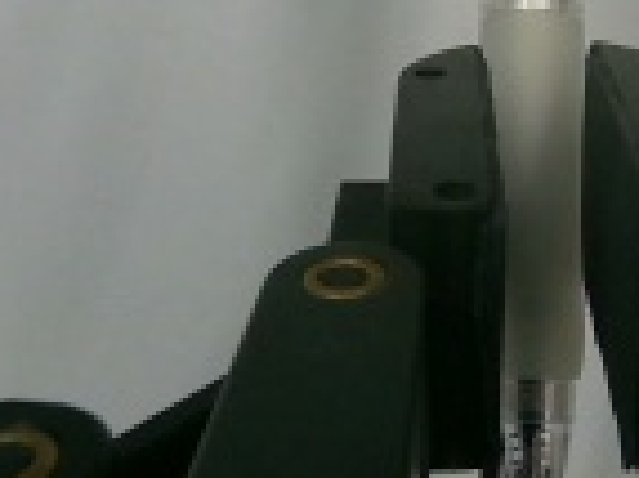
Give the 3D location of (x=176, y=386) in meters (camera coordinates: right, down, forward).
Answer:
(-0.024, 0.026, 0.178)

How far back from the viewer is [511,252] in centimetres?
10.4

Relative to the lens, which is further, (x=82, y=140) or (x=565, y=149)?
(x=82, y=140)

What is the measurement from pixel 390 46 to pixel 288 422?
0.128 meters

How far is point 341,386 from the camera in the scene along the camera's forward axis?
0.067 m

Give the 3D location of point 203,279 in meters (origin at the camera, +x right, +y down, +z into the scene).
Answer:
(-0.020, 0.007, 0.180)

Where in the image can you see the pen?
(533, 20)

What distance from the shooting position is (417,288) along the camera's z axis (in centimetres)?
7.7

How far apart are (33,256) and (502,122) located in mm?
109

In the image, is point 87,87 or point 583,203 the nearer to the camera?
point 583,203

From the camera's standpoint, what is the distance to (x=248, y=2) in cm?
18.7

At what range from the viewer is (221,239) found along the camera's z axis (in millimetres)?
181

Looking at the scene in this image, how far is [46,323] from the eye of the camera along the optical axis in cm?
18.3

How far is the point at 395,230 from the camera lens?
84 millimetres

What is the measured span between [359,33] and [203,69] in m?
0.030

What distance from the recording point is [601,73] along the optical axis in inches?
4.00

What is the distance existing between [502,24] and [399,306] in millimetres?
42

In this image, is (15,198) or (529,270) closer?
(529,270)
